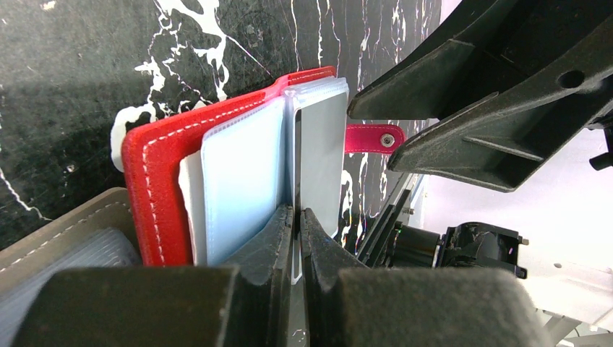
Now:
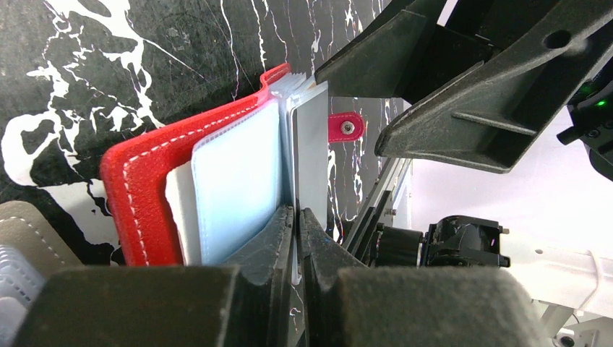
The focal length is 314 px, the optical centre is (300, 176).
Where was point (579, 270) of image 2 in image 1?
[597, 288]
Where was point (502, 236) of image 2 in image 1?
[521, 246]
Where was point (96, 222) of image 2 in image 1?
hidden
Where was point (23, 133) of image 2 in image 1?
[127, 124]
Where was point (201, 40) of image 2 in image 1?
[271, 37]
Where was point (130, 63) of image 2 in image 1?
[213, 59]
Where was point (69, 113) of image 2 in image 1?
[163, 106]
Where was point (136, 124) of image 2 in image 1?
hidden
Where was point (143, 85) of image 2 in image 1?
[222, 80]
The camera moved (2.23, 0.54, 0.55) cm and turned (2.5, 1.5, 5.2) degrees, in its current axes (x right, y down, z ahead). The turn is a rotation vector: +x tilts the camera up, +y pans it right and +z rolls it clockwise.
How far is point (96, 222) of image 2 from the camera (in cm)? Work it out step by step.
Same point in image 1: hidden, so can't triangulate
Depth by eye ≈ 10.5 cm
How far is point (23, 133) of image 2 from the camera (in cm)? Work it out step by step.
Same point in image 1: (127, 124)
Lens distortion: small
Without the rotation = (127, 124) rotated by (-2.5, -1.5, -5.2) degrees = (114, 154)
Disparity in x = 114 − 23 = 91 px
Pixels from centre = 114 − 300 = -186 px
Depth = (focal length × move right − pixels from centre × move ahead) ÷ disparity = (314 × 2.23 − (-186) × 0.55) ÷ 91 = (700.22 − (-102.3)) ÷ 91 = 802.52 ÷ 91 = 8.8 cm
